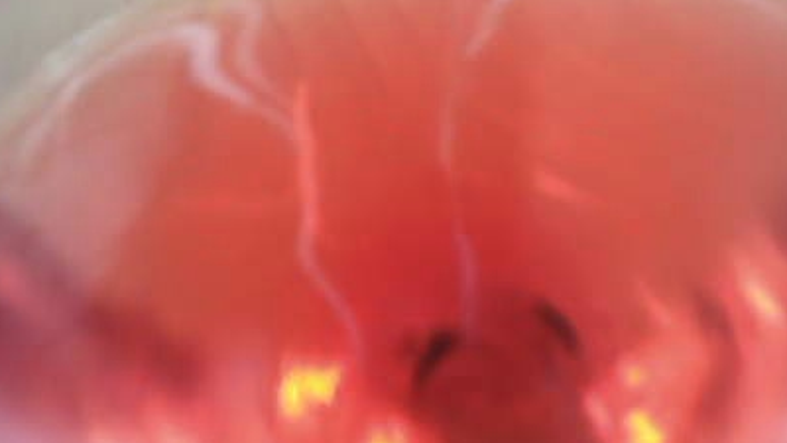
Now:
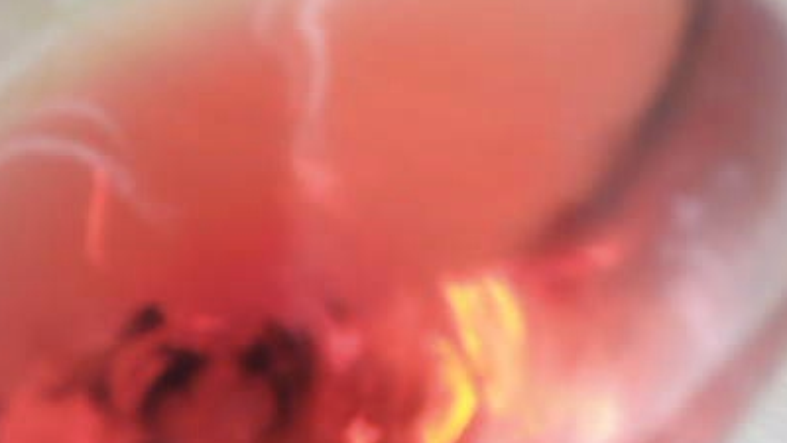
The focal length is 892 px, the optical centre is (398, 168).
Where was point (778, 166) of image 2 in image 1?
out of view
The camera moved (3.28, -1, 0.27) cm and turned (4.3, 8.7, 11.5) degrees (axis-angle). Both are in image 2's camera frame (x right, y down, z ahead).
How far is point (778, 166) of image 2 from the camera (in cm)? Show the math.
Same point in image 1: out of view, so can't triangulate
Depth by eye ≈ 27.1 cm
